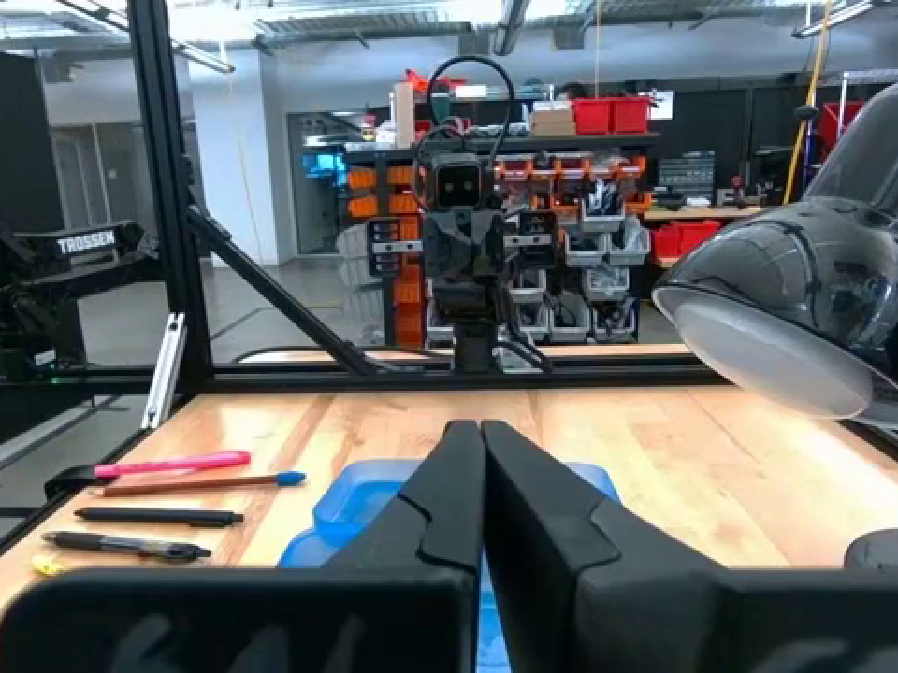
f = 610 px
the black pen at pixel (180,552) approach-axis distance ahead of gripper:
261 millimetres.
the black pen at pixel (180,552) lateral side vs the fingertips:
Left.
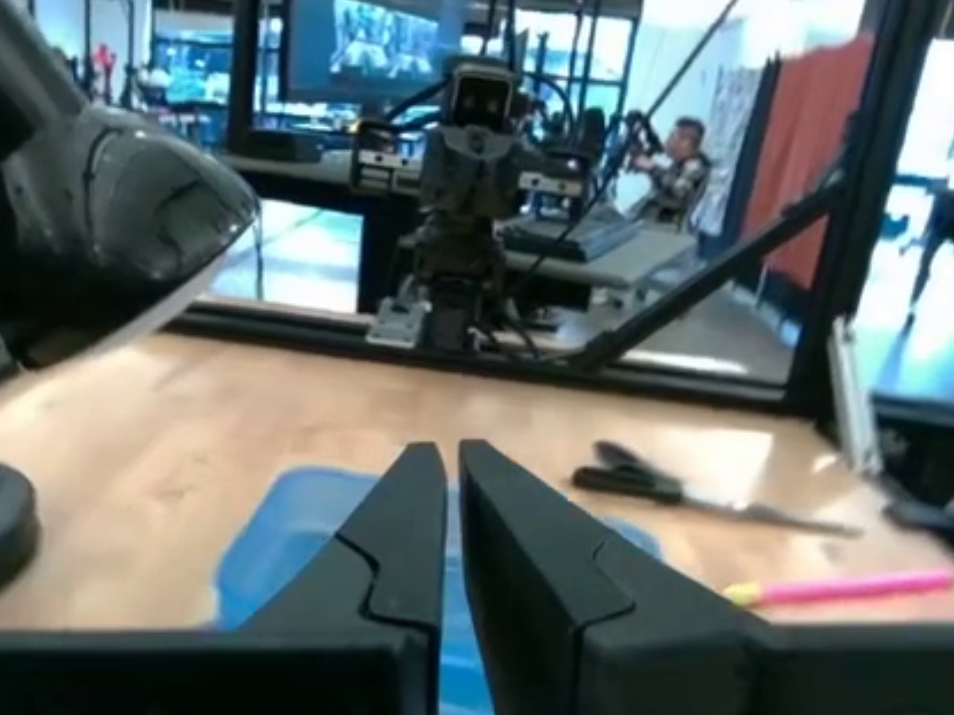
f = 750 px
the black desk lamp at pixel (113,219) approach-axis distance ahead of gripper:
216 millimetres.
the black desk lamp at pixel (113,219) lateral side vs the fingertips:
Left.
